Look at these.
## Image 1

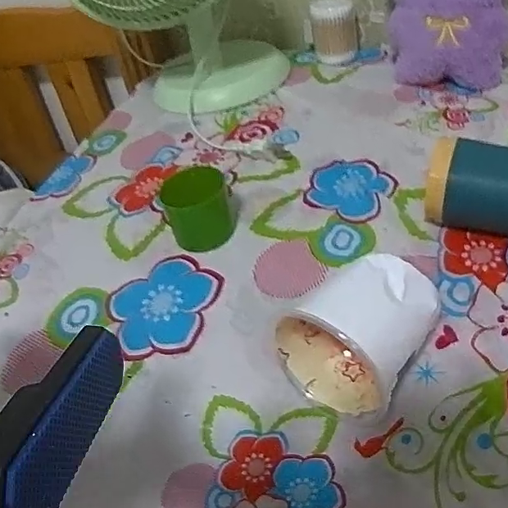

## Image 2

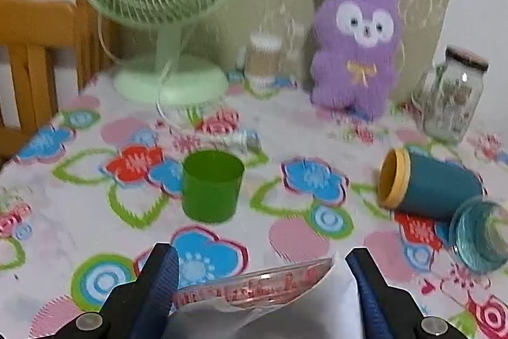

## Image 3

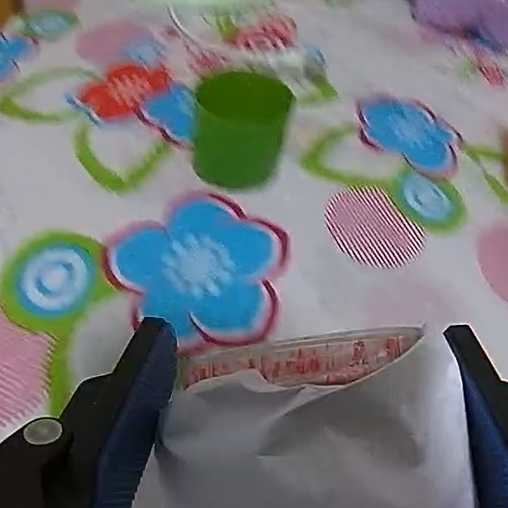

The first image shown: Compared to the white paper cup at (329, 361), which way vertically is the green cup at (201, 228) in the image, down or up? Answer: up
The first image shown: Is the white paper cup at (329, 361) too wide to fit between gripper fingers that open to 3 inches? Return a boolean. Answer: false
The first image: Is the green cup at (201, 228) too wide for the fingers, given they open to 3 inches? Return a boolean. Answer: false
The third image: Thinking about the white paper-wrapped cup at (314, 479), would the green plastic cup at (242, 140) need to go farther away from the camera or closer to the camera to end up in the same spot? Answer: closer
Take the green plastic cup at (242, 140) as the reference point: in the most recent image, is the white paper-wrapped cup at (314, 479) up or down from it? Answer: down
